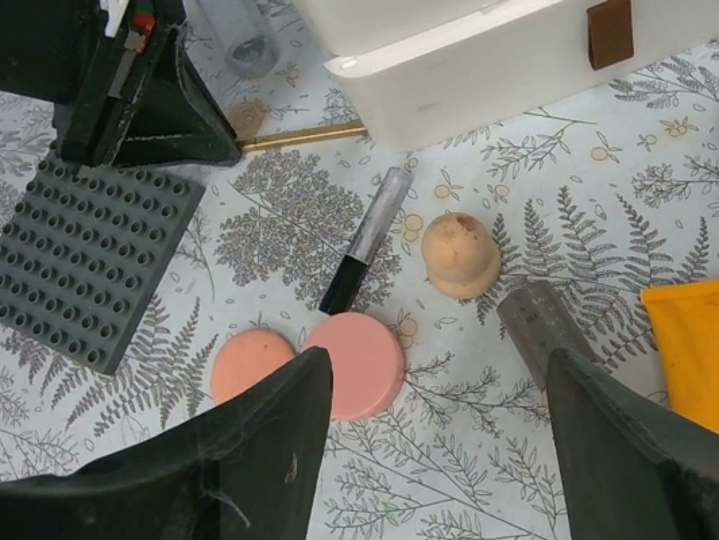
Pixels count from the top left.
Input: Which way would a fan aimed from the grey studded baseplate at the orange tube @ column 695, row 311 push the air, left or right as seen by the camera? Return JSON.
Output: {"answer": "right"}
Input: If the wrist camera were remounted upside down, on which side of the grey studded baseplate would the gripper show up in its photos, right or left? Return JSON.
Output: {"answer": "left"}
